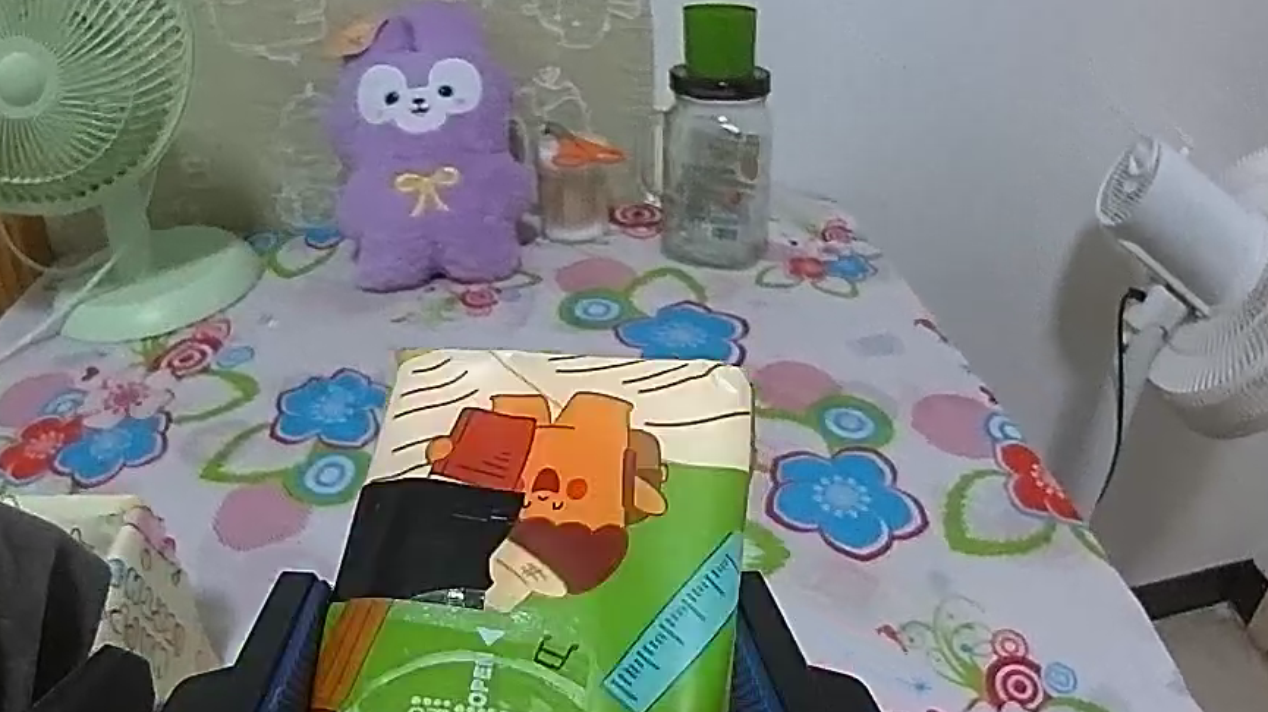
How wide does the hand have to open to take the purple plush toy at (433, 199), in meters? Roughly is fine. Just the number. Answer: 0.12
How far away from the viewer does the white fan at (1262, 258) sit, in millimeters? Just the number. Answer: 576
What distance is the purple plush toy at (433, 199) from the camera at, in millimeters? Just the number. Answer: 618
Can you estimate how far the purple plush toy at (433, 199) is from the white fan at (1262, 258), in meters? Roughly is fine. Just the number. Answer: 0.70
